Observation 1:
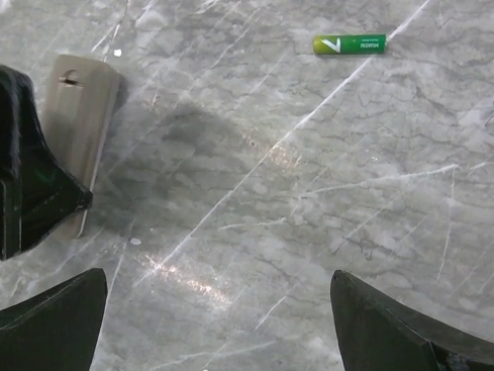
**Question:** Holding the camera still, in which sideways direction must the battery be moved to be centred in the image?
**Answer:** Left.

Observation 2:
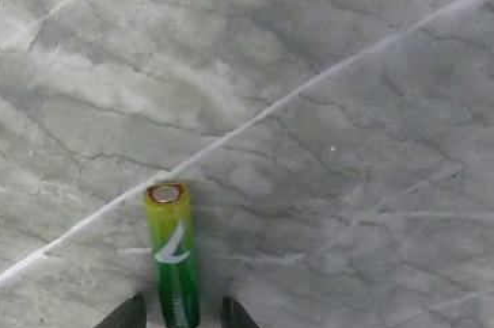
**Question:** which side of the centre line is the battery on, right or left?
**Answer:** Left.

